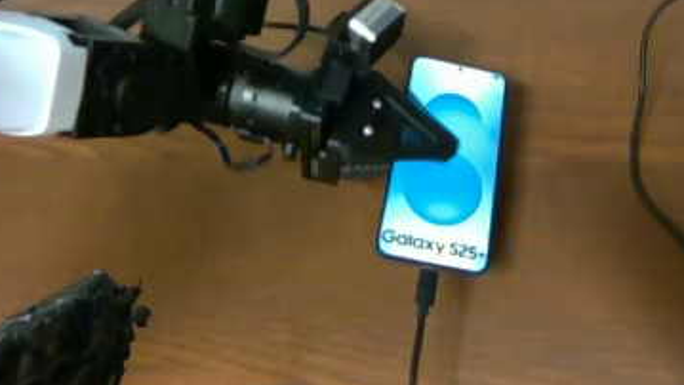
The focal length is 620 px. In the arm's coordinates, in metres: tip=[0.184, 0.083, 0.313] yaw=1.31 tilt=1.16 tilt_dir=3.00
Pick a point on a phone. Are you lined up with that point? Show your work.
Phone: at (439, 210)
Spot straight below the gripper: below the image
Gap right in the image ≈ -0.058 m
Gap up in the image ≈ 0.185 m
Image right, in the arm's axes = (cos(yaw), sin(yaw)) = (cos(1.31), sin(1.31)) = (0.258, 0.966)
Image up, in the arm's axes = (-sin(yaw), cos(yaw)) = (-0.966, 0.258)
Move = gap right * image right + gap up * image up = -0.058 * (0.258, 0.966) + 0.185 * (-0.966, 0.258) = (-0.194, -0.008) m
Goal = tip + move = (0.184, 0.083) + (-0.194, -0.008) = (-0.010, 0.075) m
Length of the move = sqrt((-0.194)^2 + (-0.008)^2) = 0.194 m
Lined up (within 0.02 m)? 0.194 >= 0.02, so no
